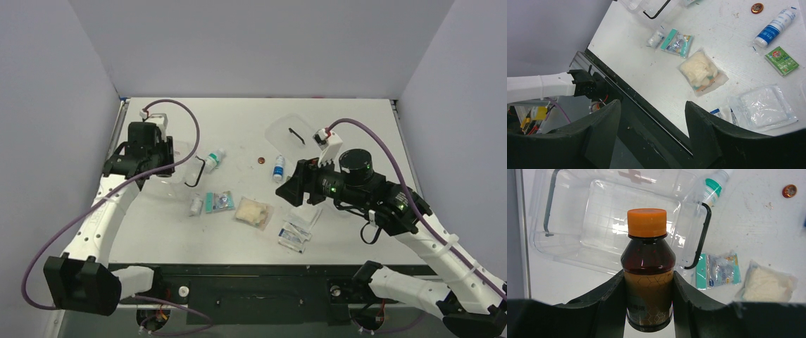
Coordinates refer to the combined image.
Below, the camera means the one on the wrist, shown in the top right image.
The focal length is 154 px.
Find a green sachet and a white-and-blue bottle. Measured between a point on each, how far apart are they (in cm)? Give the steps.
Green sachet: at (782, 60), depth ≈ 33.0 cm
White-and-blue bottle: at (775, 27), depth ≈ 33.7 cm
Gap across the image ≈ 7.4 cm
Depth gap = 33.7 - 33.0 = 0.7 cm
Total distance = sqrt(gap across the image^2 + depth gap^2) = sqrt(7.4^2 + 0.7^2) = 7.4 cm
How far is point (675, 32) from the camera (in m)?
0.49
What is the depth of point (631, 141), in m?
0.51
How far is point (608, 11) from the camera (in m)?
0.69
